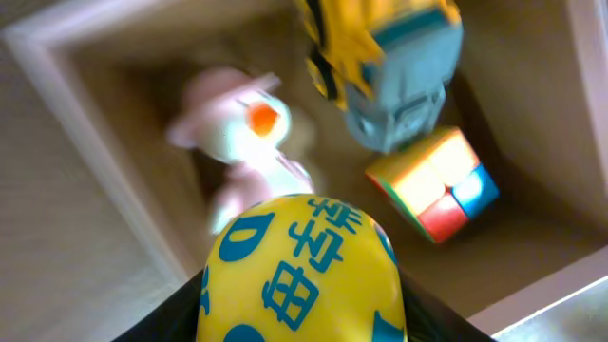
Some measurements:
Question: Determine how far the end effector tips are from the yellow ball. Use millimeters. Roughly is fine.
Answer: 29 mm from the fingertips.

